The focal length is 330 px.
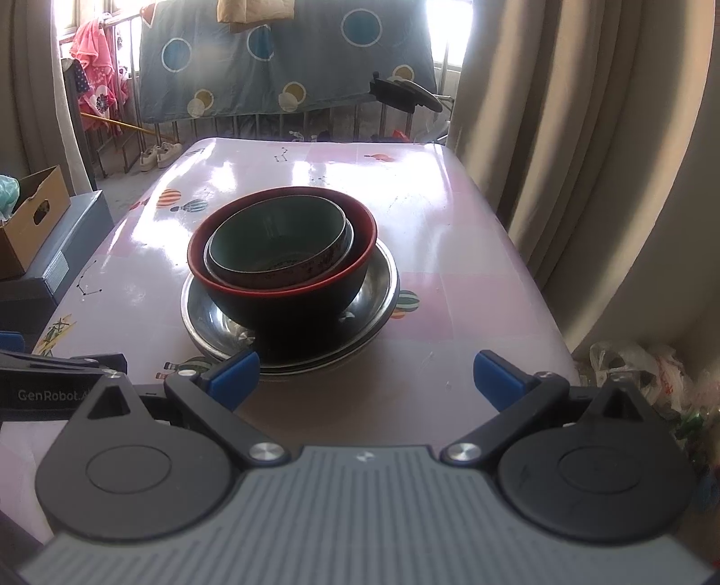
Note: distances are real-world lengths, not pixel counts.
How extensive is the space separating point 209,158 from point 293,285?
578 mm

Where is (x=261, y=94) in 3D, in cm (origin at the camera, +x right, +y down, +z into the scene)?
(-61.5, -105.8, 168.3)

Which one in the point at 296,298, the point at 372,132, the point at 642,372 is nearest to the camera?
the point at 296,298

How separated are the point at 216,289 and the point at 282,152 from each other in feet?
1.78

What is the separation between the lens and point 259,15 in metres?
1.13

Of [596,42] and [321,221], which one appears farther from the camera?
[596,42]

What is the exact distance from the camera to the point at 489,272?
1.482 feet

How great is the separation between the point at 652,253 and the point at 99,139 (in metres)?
3.05

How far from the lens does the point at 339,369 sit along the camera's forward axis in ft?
1.07

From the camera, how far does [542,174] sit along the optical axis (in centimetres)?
63.9

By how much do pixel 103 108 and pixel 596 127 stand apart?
2.85 m

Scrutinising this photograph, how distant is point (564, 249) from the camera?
83.5 centimetres

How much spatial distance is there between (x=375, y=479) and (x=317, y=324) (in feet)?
0.78

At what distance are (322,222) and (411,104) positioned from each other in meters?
1.15

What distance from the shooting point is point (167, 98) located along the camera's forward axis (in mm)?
1696

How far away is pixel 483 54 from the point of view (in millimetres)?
630

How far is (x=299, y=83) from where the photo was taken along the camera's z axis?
5.316 ft

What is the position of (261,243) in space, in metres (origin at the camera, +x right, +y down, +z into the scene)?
(-0.110, -0.036, 0.339)

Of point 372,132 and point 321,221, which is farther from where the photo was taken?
point 372,132

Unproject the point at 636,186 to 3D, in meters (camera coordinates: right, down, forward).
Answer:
(0.588, -0.200, 0.553)

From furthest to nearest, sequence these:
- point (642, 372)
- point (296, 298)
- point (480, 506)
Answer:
point (642, 372), point (296, 298), point (480, 506)

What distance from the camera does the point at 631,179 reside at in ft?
1.84

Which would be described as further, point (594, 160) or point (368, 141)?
point (368, 141)
